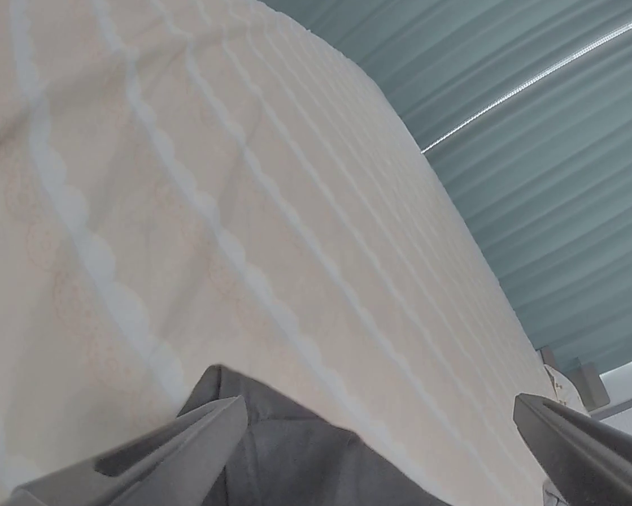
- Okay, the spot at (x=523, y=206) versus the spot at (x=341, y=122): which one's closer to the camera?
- Of the spot at (x=523, y=206) and the spot at (x=341, y=122), the shallower in depth is the spot at (x=341, y=122).
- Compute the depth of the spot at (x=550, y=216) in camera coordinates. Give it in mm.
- From where the picture was taken, the spot at (x=550, y=216) is about 1114 mm away.
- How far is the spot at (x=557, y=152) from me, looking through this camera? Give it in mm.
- The camera sees the spot at (x=557, y=152) at a depth of 1016 mm.
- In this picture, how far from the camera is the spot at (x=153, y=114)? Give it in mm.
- The spot at (x=153, y=114) is at a depth of 186 mm.
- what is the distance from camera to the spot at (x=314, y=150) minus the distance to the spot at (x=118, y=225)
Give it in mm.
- Compared with the spot at (x=118, y=225), the spot at (x=314, y=150) is farther from the lens by 204 mm.
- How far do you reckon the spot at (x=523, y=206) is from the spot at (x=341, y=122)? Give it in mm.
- The vector from the spot at (x=523, y=206) to the spot at (x=341, y=122) has a length of 1176 mm.
